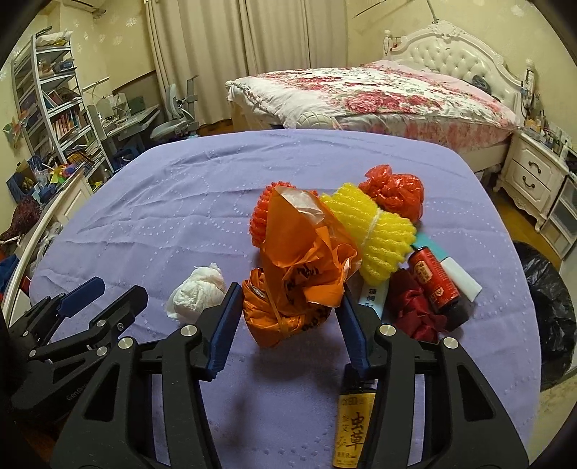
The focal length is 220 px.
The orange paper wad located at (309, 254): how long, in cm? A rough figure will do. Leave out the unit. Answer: 7
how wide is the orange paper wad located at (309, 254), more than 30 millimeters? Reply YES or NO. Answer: YES
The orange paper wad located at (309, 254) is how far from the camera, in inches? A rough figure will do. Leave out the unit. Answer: 4
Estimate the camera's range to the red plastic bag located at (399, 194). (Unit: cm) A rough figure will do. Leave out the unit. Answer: 19
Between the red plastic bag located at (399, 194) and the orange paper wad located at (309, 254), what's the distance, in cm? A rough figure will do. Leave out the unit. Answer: 13
